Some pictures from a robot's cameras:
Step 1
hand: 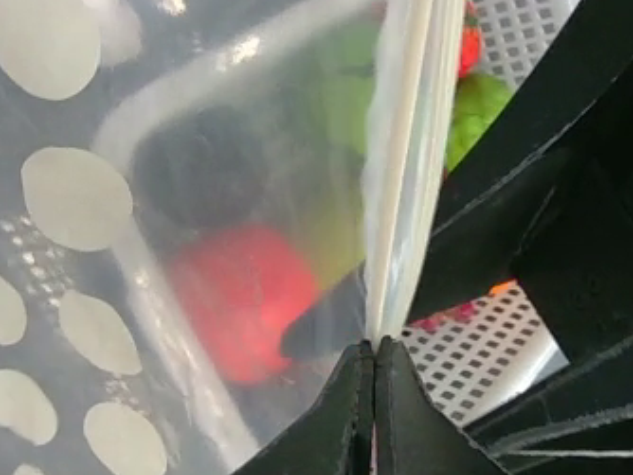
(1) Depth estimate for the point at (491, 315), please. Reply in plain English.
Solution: Depth: 50.0 centimetres.
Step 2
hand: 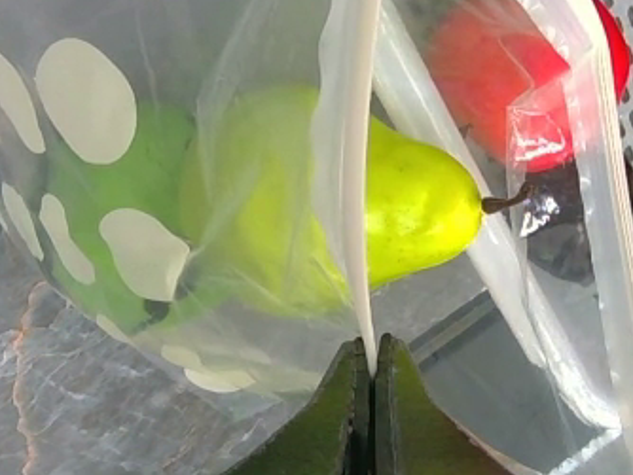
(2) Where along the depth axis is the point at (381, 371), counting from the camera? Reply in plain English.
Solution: The point at (381, 371) sits about 12.7 centimetres away.
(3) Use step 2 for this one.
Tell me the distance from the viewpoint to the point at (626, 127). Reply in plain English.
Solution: Its depth is about 36.9 centimetres.
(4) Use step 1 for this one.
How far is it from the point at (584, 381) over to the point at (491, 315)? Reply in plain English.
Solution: Approximately 36.1 centimetres.
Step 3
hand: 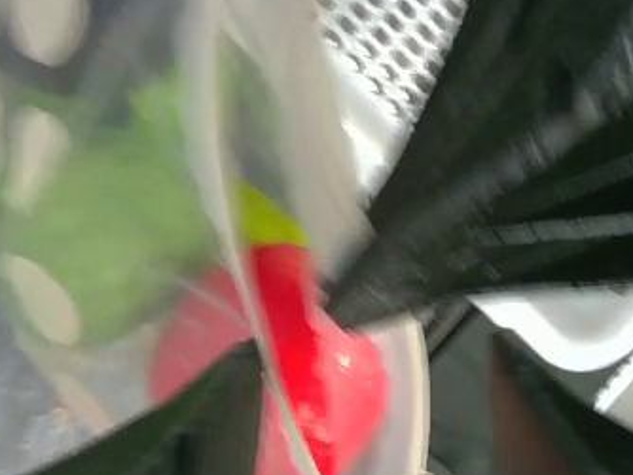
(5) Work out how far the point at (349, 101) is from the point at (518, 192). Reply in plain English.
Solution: Roughly 25.0 centimetres in a straight line.
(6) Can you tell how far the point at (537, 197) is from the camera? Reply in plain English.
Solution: Depth: 13.5 centimetres.
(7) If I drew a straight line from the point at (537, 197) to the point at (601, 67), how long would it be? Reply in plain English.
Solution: I get 4.3 centimetres.
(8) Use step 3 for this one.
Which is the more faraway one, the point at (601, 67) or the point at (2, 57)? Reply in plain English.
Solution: I'd go with the point at (2, 57).
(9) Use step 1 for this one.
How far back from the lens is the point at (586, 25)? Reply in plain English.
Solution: About 16.2 centimetres.
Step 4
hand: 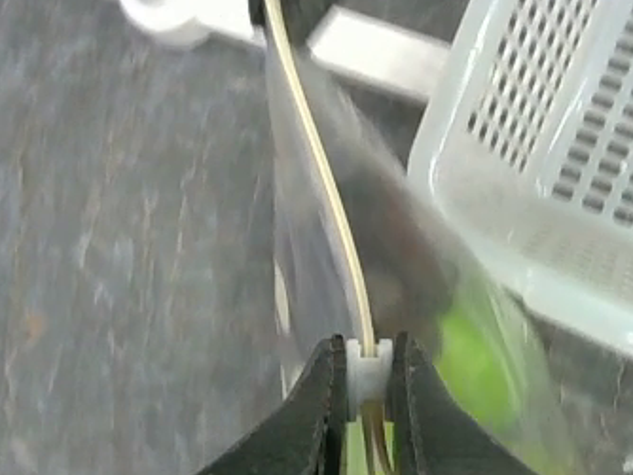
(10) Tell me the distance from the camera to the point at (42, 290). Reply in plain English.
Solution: About 46.0 centimetres.
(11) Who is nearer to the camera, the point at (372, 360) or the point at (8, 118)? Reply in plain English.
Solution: It looks like the point at (372, 360) is nearer.
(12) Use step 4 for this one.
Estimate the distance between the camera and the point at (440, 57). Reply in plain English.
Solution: Somewhere near 36.7 centimetres.
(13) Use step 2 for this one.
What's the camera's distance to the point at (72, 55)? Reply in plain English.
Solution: The depth is 18.2 centimetres.
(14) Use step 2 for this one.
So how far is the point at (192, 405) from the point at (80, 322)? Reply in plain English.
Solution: Roughly 6.8 centimetres in a straight line.
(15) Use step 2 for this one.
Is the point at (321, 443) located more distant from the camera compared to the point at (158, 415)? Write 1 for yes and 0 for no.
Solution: 0
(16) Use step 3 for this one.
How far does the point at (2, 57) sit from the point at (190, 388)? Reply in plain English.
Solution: Close to 25.5 centimetres.
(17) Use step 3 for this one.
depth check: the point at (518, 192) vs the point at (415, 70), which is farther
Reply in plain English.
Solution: I'd go with the point at (415, 70).
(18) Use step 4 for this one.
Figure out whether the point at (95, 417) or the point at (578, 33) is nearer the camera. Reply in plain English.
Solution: That would be the point at (578, 33).
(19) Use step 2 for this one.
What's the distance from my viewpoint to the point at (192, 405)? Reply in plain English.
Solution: The depth is 36.5 centimetres.
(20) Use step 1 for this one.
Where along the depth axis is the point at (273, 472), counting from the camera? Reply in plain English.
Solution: I'd say 8.4 centimetres.
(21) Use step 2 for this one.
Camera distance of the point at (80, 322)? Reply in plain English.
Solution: It's roughly 33.7 centimetres from the lens.
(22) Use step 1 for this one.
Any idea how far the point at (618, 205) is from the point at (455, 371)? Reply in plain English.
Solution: About 29.8 centimetres, straight-line.
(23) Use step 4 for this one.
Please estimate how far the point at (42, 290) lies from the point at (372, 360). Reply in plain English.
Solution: The distance is about 36.5 centimetres.
